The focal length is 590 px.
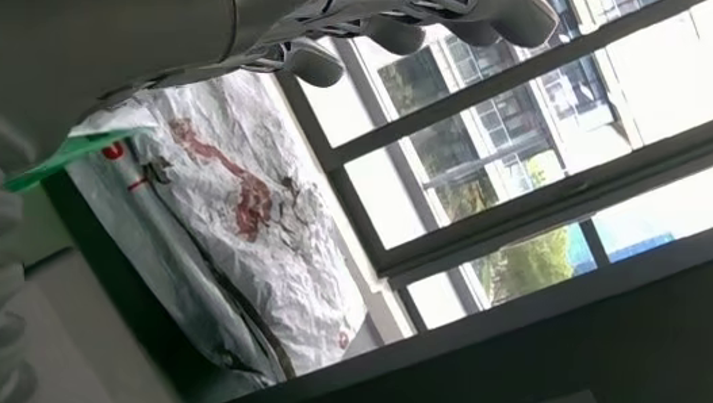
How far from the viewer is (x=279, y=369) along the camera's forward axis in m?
0.57

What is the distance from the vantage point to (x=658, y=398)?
1.113ft

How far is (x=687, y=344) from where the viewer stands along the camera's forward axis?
0.33m

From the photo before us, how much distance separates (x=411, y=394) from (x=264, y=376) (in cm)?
22.9

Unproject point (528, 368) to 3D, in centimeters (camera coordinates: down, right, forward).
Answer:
(10.2, 10.5, 35.1)

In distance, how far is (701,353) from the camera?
0.33m

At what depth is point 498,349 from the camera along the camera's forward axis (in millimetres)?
352

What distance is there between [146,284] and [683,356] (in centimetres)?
43.9

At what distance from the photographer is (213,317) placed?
54.5 centimetres

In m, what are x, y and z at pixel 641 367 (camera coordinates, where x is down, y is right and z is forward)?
(0.099, 0.170, 0.336)

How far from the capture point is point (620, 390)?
0.34 m

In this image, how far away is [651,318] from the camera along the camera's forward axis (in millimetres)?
327

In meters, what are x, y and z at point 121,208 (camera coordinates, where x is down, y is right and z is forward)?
(0.006, -0.199, 0.514)

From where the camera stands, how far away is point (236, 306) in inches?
21.56
